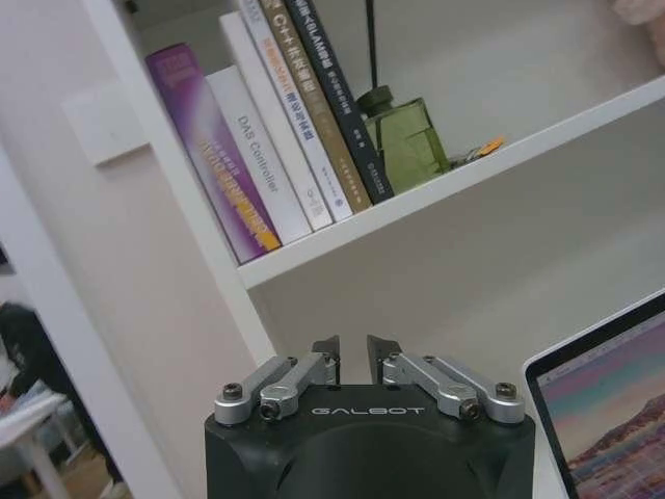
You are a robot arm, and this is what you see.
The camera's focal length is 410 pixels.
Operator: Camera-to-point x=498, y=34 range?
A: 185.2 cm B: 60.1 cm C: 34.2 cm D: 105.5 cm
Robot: B: 60.1 cm
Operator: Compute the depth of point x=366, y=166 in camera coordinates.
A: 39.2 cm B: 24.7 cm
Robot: A: 39.2 cm
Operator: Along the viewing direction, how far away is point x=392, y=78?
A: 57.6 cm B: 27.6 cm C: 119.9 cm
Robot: A: 57.6 cm
